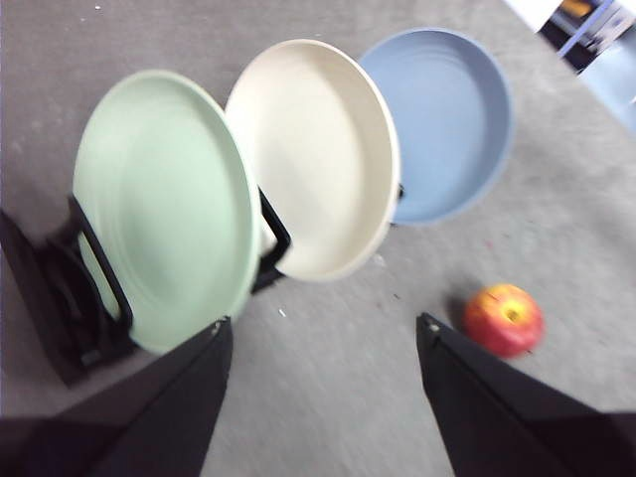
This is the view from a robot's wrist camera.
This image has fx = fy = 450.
Measure point (318, 433) to point (143, 46), straight line. Give it in inches. Return JSON. -> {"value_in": 19.3}
Pick the nearer of the green plate at (165, 204) and point (581, 191). Return JSON. -> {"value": "green plate at (165, 204)"}
From where this photo was taken, how far away is point (143, 46) (inches)? Return JSON. -> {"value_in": 22.0}
